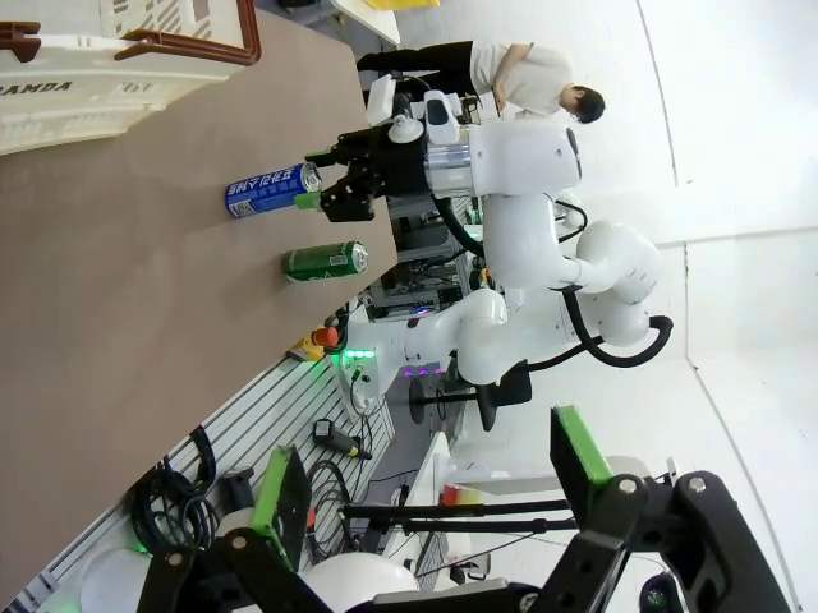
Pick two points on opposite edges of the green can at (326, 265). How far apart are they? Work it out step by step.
Actual size ≈ 4.9 cm
Endpoints: (323, 245), (328, 277)
Size in the image = sqrt((328 - 323)^2 + (277 - 245)^2) = 32 px
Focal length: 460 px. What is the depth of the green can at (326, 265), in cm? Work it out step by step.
Distance from the camera = focal length * actual size / size in the image = 460 * 4.9 / 32 = 70.4 cm
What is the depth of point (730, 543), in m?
0.08
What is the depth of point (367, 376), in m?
1.11
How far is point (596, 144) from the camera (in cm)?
402.2
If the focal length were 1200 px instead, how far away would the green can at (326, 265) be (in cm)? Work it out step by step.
Distance from the camera = focal length * actual size / size in the image = 1200 * 4.9 / 32 = 183.8 cm
